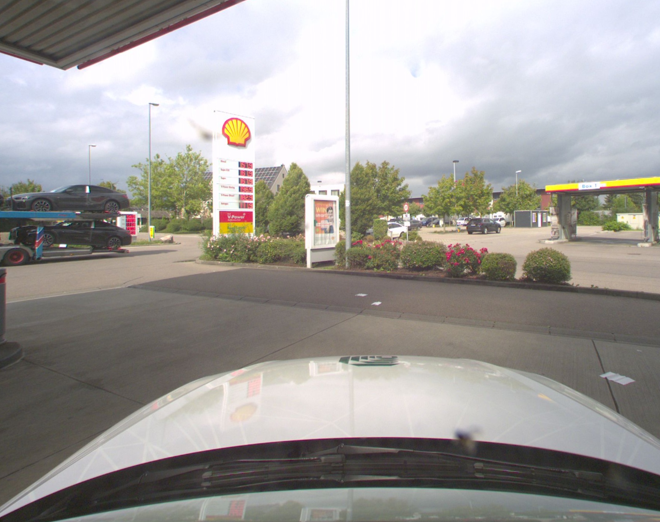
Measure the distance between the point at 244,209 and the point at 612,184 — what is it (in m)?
20.4

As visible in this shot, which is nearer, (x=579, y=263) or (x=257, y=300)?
(x=257, y=300)

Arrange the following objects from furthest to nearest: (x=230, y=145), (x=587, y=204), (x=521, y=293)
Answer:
(x=587, y=204) > (x=230, y=145) > (x=521, y=293)

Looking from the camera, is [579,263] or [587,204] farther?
[587,204]

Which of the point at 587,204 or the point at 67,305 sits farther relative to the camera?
the point at 587,204

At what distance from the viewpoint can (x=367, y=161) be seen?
102 feet

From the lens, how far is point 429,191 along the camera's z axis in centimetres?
3893

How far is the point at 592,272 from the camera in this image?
424 inches

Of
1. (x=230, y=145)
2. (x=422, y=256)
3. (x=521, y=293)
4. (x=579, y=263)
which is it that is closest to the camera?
(x=521, y=293)

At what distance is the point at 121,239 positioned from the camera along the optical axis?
64.6ft

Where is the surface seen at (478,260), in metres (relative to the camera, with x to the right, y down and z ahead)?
(3.94, -0.02, 9.13)

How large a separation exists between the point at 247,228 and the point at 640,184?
69.4 feet

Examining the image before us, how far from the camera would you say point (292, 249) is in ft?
47.2

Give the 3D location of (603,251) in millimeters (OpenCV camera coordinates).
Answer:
(13778, -436, 16789)

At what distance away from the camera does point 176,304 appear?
25.3ft

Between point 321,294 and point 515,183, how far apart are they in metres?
53.7

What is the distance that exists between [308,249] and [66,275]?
8245 mm

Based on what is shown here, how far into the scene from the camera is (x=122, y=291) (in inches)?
388

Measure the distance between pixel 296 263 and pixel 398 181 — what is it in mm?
18949

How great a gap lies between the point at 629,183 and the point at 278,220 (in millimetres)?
26265

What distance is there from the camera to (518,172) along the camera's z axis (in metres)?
49.3

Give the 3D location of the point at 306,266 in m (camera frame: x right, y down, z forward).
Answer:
(-0.86, 0.16, 14.02)

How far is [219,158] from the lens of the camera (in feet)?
56.6
